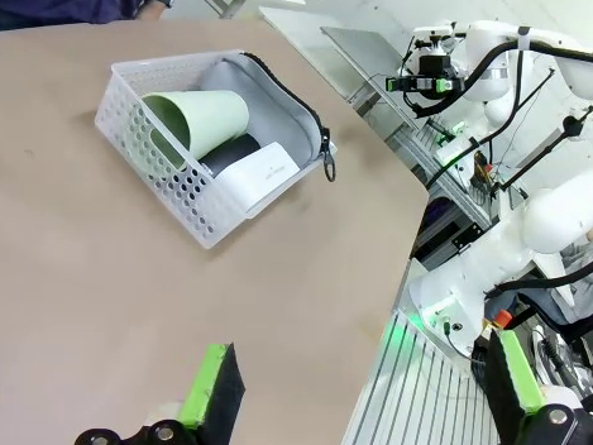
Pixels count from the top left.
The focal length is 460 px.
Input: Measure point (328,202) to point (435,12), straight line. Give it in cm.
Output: 248.6 cm
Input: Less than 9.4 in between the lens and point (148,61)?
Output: no
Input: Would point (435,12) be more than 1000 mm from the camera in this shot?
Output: yes
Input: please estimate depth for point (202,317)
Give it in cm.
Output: 41.9 cm
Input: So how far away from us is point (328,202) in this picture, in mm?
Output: 715 mm
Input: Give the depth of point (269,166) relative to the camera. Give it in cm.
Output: 52.1 cm
